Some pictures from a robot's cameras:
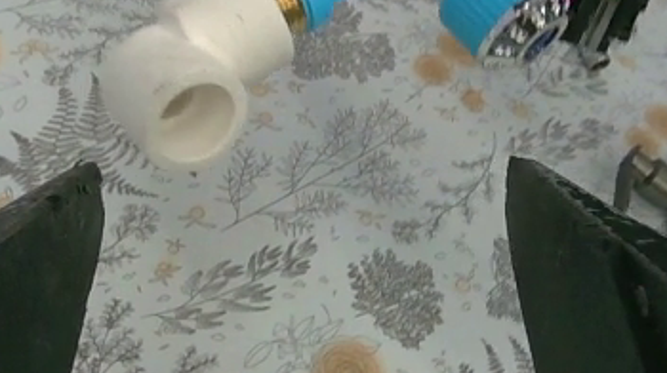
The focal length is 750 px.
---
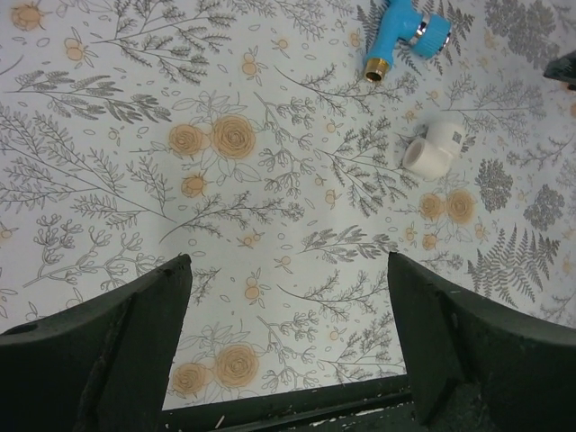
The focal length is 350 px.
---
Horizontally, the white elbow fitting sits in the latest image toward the right.
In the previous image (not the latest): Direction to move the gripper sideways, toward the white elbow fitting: left.
